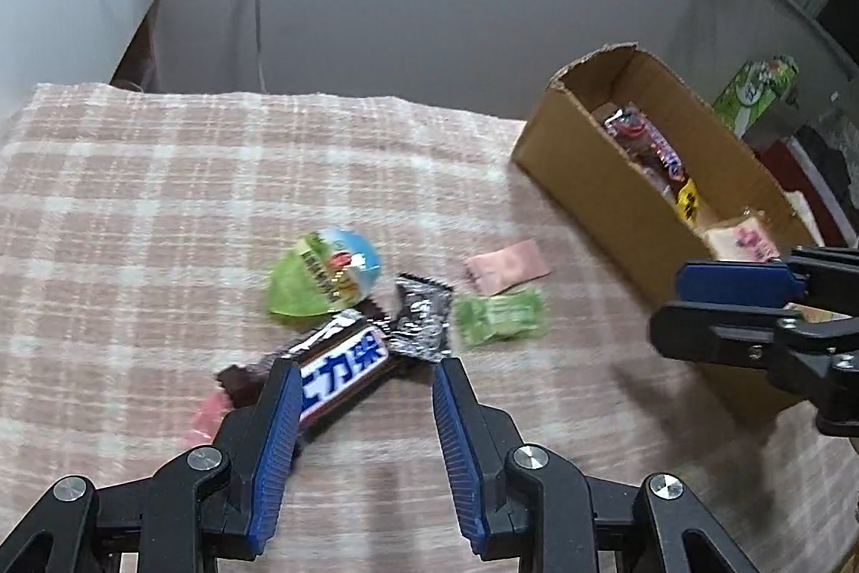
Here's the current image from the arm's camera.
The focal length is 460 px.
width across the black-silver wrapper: 0.023 m
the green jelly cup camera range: 0.193 m
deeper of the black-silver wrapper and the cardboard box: the cardboard box
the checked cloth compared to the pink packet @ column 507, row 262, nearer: the checked cloth
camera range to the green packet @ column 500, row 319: 0.212 m
